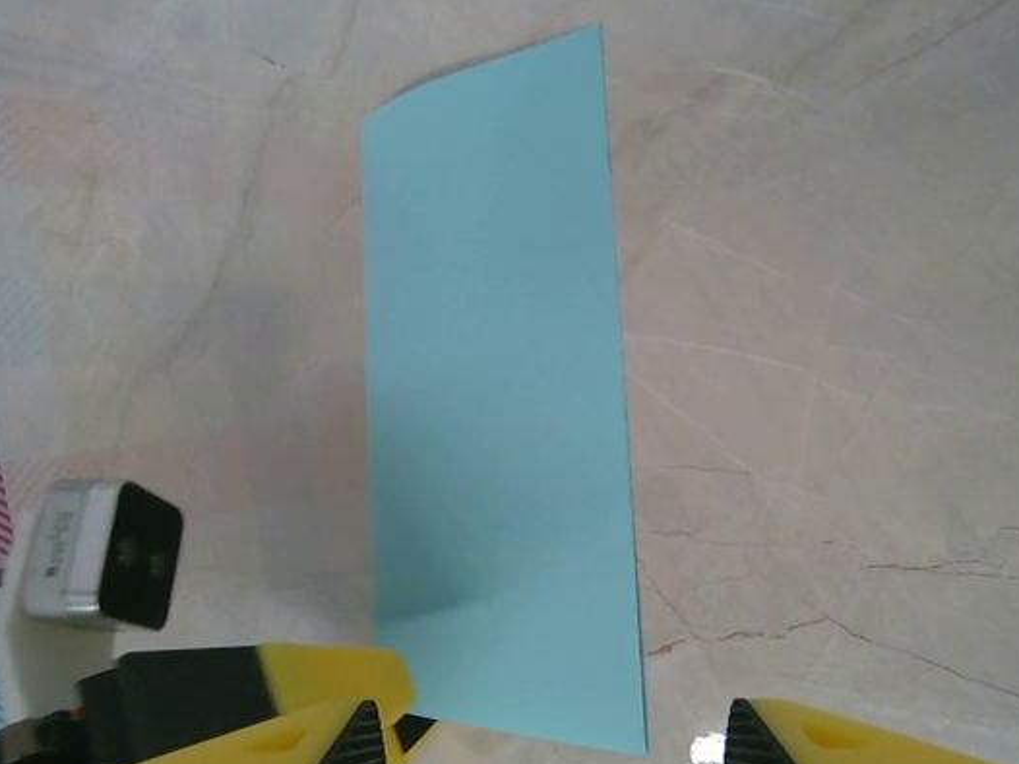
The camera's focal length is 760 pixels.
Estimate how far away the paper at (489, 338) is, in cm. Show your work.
Actual size ≈ 20.2 cm
Edge pixels: (473, 66), (514, 733)
Size in the image = sqrt((514 - 473)^2 + (733 - 66)^2) = 668 px
Distance = focal length * actual size / size in the image = 760 * 20.2 / 668 = 23.0 cm
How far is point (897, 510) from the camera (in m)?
0.15
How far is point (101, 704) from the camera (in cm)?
18.2
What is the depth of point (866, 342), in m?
0.15
